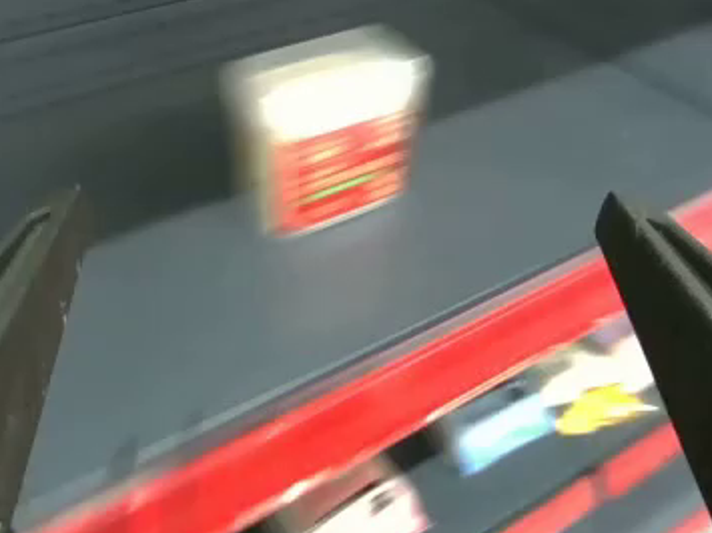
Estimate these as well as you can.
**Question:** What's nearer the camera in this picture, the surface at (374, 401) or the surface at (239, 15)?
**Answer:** The surface at (374, 401)

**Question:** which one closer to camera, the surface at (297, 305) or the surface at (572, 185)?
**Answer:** The surface at (297, 305)

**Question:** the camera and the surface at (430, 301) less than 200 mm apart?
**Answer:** Nope

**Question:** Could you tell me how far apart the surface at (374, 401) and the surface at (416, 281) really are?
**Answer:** Approx. 68 mm

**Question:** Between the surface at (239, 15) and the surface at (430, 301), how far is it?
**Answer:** Approx. 310 mm

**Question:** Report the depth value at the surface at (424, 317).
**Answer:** Approx. 334 mm

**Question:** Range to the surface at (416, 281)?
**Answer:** Approx. 352 mm

